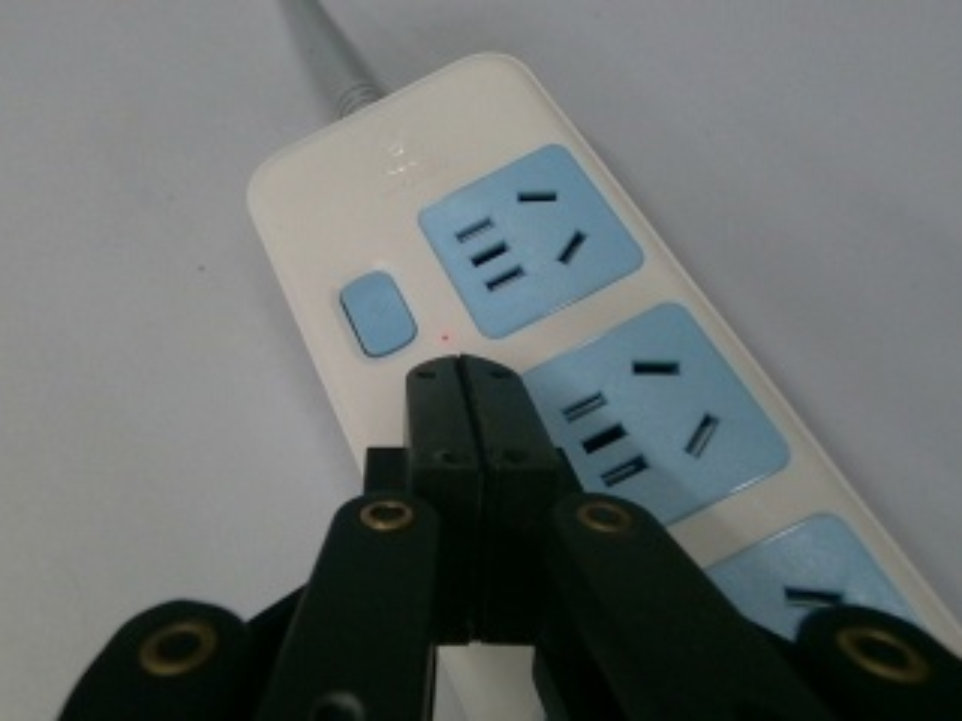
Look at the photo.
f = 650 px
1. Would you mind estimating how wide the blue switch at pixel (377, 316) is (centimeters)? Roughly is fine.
I'd estimate 1 cm.
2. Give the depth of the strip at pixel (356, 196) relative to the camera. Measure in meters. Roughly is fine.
It's roughly 0.14 m from the lens.
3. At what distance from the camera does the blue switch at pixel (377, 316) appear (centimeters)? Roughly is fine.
I'd say 13 cm.
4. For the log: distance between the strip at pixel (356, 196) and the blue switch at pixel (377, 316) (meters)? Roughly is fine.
Straight line: 0.03 m.
